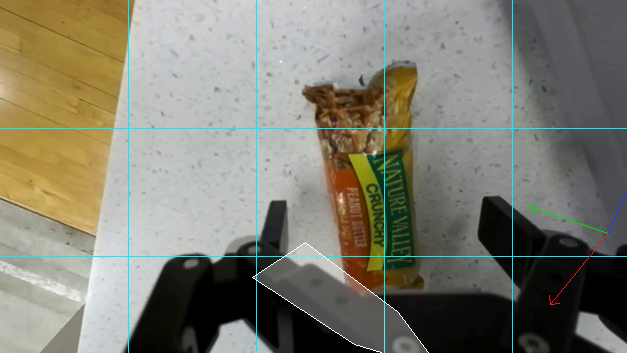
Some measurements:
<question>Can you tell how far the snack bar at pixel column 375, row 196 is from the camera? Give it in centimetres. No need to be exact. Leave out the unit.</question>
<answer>16</answer>
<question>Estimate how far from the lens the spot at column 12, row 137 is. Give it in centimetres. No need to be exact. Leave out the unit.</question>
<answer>122</answer>
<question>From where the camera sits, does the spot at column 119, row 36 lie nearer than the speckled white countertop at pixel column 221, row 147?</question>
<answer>no</answer>
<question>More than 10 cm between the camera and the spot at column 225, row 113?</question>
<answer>yes</answer>
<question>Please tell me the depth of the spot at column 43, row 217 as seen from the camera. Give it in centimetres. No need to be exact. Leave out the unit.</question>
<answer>135</answer>
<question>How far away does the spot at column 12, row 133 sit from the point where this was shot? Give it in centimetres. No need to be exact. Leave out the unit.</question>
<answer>121</answer>
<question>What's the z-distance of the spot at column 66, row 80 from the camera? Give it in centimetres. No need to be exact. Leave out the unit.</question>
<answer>111</answer>
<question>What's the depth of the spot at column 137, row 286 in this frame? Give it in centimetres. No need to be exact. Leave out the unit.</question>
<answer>24</answer>
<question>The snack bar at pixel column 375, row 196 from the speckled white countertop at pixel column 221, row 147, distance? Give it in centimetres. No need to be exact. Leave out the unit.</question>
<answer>9</answer>
